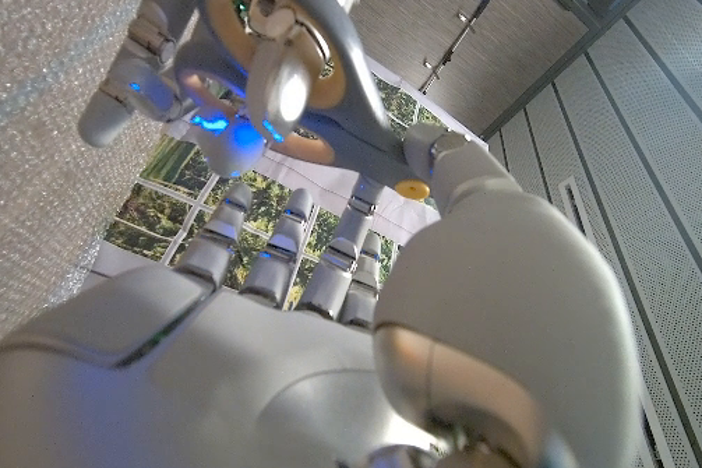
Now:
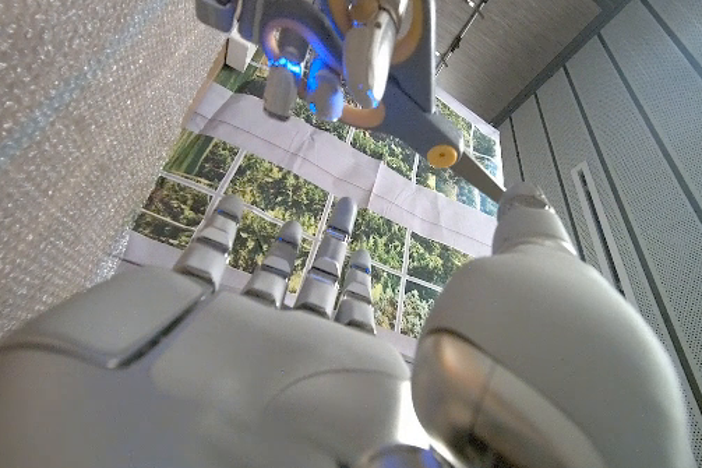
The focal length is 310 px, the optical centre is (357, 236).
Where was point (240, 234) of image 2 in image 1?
hidden
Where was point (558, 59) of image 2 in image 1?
[547, 75]
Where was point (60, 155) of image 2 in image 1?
[14, 163]
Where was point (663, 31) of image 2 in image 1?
[646, 51]
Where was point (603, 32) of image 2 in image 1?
[590, 51]
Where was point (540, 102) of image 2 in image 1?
[529, 116]
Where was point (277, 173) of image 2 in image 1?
[261, 183]
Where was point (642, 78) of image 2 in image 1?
[627, 97]
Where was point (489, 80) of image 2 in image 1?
[479, 93]
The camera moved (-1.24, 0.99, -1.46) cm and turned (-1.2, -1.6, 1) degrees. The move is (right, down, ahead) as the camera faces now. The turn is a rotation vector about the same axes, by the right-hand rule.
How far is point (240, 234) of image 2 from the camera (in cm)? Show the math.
In image 1: hidden, so can't triangulate
Depth ≈ 55.9 cm
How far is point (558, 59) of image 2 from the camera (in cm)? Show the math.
In image 1: (547, 75)
Lens distortion: small, but non-square pixels can throw off triangulation
Depth ≈ 186.3 cm
